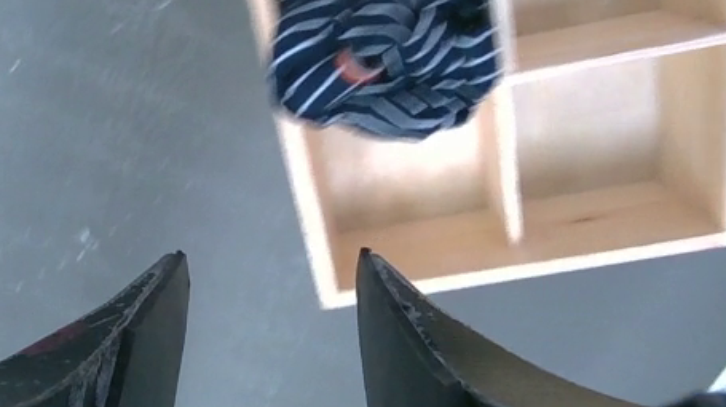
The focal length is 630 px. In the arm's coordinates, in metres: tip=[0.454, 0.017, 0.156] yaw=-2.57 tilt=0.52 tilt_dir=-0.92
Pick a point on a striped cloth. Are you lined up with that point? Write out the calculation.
Striped cloth: at (385, 51)
Going straight down, the gripper lands at: (285, 159)
Offset right in the picture ~ 0.031 m
Offset up in the picture ~ 0.042 m
Picture right, in the arm's axes = (cos(yaw), sin(yaw)) = (cos(-2.57), sin(-2.57)) = (-0.841, -0.541)
Picture up, in the arm's axes = (-sin(yaw), cos(yaw)) = (0.541, -0.841)
Move = offset right * picture right + offset up * picture up = 0.031 * (-0.841, -0.541) + 0.042 * (0.541, -0.841) = (-0.003, -0.052) m
Target = tip + move = (0.454, 0.017) + (-0.003, -0.052) = (0.451, -0.035) m
Distance to move = sqrt((-0.003)**2 + (-0.052)**2) = 0.052 m
Lined up (within 0.02 m)? 0.052 >= 0.02, so no
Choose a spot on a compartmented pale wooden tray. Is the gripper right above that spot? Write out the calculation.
Compartmented pale wooden tray: at (608, 152)
Going straight down, the gripper lands at: (285, 159)
Offset right in the picture ~ 0.139 m
Offset up in the picture ~ -0.010 m
Picture right, in the arm's axes = (cos(yaw), sin(yaw)) = (cos(-2.57), sin(-2.57)) = (-0.841, -0.541)
Picture up, in the arm's axes = (-sin(yaw), cos(yaw)) = (0.541, -0.841)
Move = offset right * picture right + offset up * picture up = 0.139 * (-0.841, -0.541) + (-0.010) * (0.541, -0.841) = (-0.122, -0.067) m
Target = tip + move = (0.454, 0.017) + (-0.122, -0.067) = (0.332, -0.050) m
Distance to move = sqrt((-0.122)**2 + (-0.067)**2) = 0.139 m
Lined up (within 0.02 m)? 0.139 >= 0.02, so no
